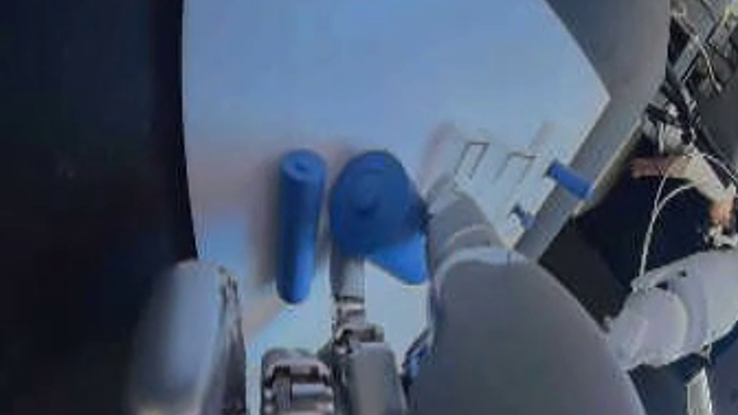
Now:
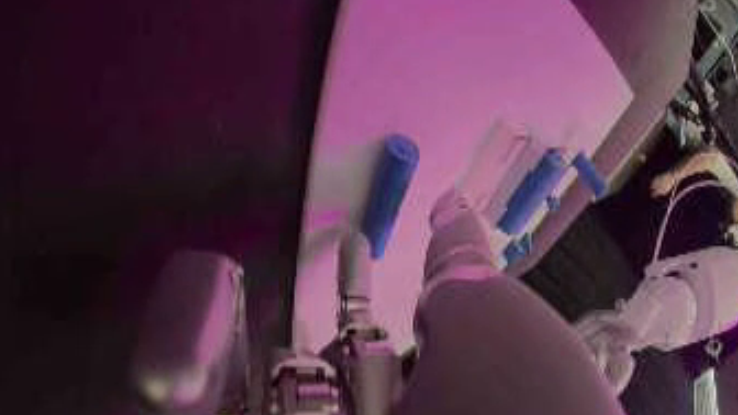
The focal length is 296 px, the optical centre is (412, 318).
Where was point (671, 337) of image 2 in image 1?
[664, 351]
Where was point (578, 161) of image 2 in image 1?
[554, 170]
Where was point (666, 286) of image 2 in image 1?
[655, 299]
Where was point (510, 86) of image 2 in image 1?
[459, 80]
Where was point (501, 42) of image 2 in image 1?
[439, 21]
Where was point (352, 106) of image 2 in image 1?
[232, 116]
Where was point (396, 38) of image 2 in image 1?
[279, 20]
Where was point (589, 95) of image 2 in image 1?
[562, 95]
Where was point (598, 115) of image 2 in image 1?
[573, 119]
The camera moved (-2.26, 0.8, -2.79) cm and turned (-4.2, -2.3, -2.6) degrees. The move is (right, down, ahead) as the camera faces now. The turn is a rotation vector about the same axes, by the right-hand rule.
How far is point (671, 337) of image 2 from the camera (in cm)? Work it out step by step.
Same point in image 1: (664, 351)
Lens distortion: too large to triangulate
Depth ≈ 32.9 cm
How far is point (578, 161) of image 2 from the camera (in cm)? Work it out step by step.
Same point in image 1: (554, 170)
Lens distortion: too large to triangulate
Depth ≈ 25.8 cm
